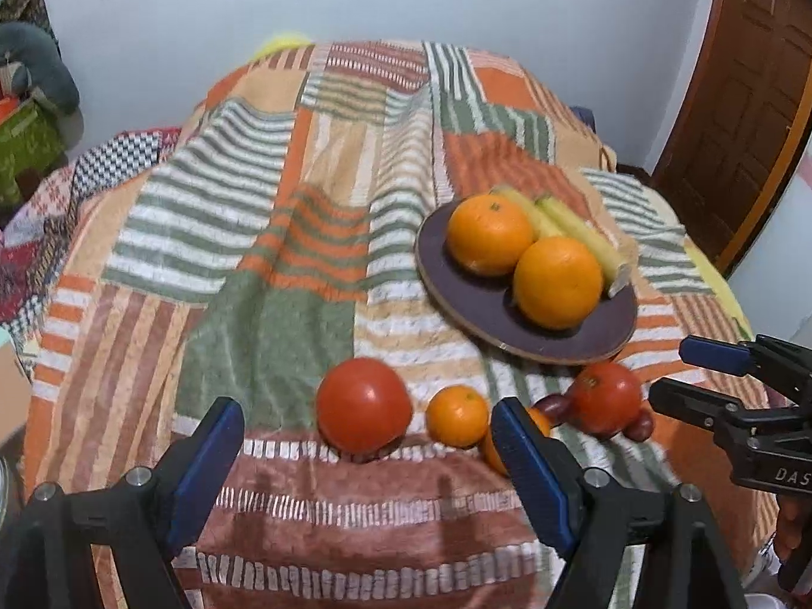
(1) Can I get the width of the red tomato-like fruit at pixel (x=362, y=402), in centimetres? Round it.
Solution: 5 centimetres
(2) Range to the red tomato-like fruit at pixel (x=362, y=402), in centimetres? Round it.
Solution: 16 centimetres
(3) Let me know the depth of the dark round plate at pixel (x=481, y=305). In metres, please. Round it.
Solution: 0.25 metres
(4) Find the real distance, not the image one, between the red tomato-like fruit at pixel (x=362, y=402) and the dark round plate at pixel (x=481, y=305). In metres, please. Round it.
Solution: 0.13 metres
